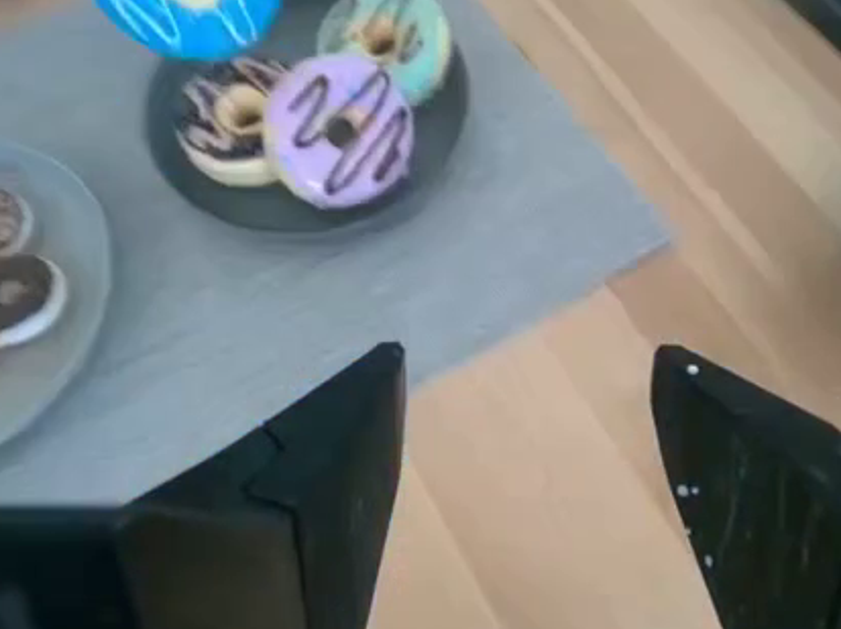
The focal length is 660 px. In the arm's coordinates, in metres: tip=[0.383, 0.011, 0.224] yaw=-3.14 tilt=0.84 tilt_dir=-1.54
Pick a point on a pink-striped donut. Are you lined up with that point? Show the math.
Pink-striped donut: pixel (339, 125)
Where the gripper would land if it went straight down: (510, 537)
Gap right in the image ≈ -0.092 m
Gap up in the image ≈ 0.205 m
Image right, in the arm's axes = (cos(yaw), sin(yaw)) = (cos(-3.14), sin(-3.14)) = (-1.000, -0.002)
Image up, in the arm's axes = (-sin(yaw), cos(yaw)) = (0.002, -1.000)
Move = gap right · image right + gap up · image up = -0.092 · (-1.000, -0.002) + 0.205 · (0.002, -1.000) = (0.092, -0.205) m
Goal = tip + move = (0.383, 0.011) + (0.092, -0.205) = (0.475, -0.194) m
Distance to move = √(0.092² + (-0.205)²) = 0.225 m
Lined up (within 0.02 m)? 0.225 ≥ 0.02, so no
